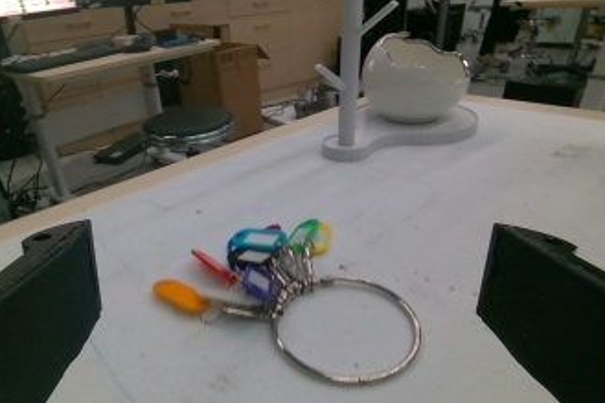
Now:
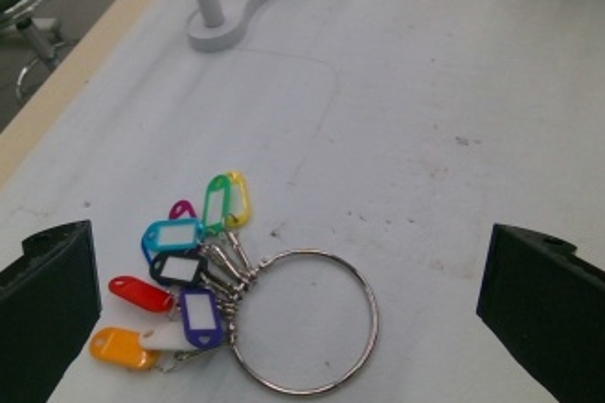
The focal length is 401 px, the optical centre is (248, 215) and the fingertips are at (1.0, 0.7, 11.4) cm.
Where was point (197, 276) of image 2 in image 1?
[267, 261]
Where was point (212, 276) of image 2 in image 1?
[278, 268]
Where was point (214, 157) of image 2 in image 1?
[311, 212]
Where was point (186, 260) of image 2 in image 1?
[262, 253]
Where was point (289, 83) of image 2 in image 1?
[392, 189]
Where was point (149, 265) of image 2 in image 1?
[228, 254]
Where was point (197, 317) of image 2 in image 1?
[255, 286]
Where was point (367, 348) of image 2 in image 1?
[399, 365]
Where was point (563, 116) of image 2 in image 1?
out of view
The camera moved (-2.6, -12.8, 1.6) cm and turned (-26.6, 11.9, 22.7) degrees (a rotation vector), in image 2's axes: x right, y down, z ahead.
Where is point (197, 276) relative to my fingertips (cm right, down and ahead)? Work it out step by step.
Same point in image 1: (267, 261)
Lens distortion: small
Without the rotation = (267, 261) rotated by (26.6, -11.9, -22.7) degrees = (161, 78)
Disparity in y = 78 - 276 = -198 px
Pixels from centre = 78 - 215 = -137 px
Depth = (focal length × move down - pixels from centre × move ahead) / disparity = (401 × (-12.8) - (-137) × 1.6) / (-198) = (-5132.8 - (-219.2)) / (-198) = -4913.6 / (-198) = 24.8 cm
Right of the camera = (x - centre x) × depth / focal length = (197 - 248) × 24.8 / 401 = -3.2 cm
Down from the camera = (y - centre y) × depth / focal length = (276 - 215) × 24.8 / 401 = 3.8 cm
From the fingertips = (right, down, depth) - fingertips = (-3.2, 3.8, 24.8) - (1.0, 0.7, 11.4) = (-4.2, 3.1, 13.4) cm
Between the fingers? no
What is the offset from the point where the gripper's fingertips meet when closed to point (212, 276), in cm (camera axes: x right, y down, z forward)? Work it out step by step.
Same point in image 1: (278, 268)
Lens distortion: small
Without the rotation = (278, 268) rotated by (26.6, -11.9, -22.7) degrees = (175, 81)
Disparity in y = 81 - 276 = -195 px
Pixels from centre = 81 - 215 = -134 px
Depth = (focal length × move down - pixels from centre × move ahead) / disparity = (401 × (-12.8) - (-134) × 1.6) / (-195) = (-5132.8 - (-214.4)) / (-195) = -4918.4 / (-195) = 25.2 cm
Right of the camera = (x - centre x) × depth / focal length = (212 - 248) × 25.2 / 401 = -2.3 cm
Down from the camera = (y - centre y) × depth / focal length = (276 - 215) × 25.2 / 401 = 3.8 cm
From the fingertips = (right, down, depth) - fingertips = (-2.3, 3.8, 25.2) - (1.0, 0.7, 11.4) = (-3.3, 3.1, 13.8) cm
Between the fingers? no
